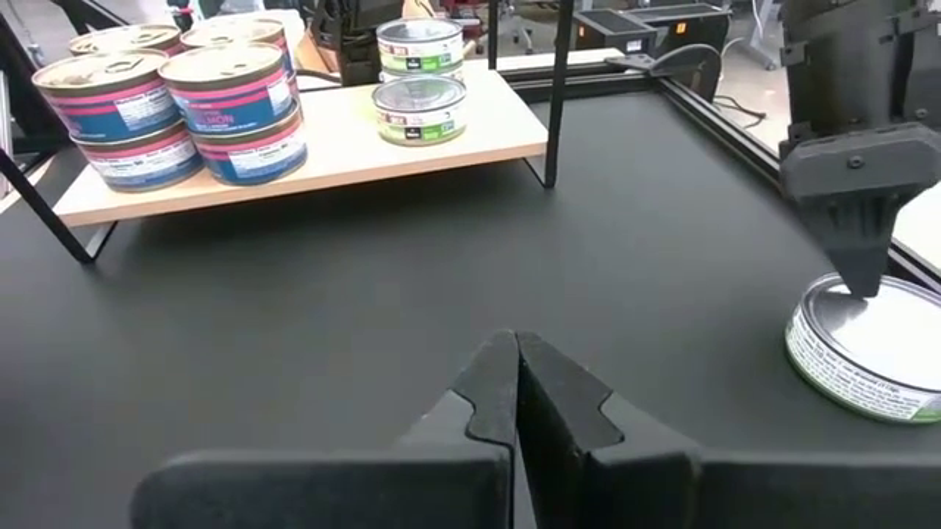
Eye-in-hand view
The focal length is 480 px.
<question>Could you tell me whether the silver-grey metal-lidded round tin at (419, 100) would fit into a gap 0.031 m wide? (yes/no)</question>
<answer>no</answer>
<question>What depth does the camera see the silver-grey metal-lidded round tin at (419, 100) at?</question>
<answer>I'd say 0.398 m.</answer>
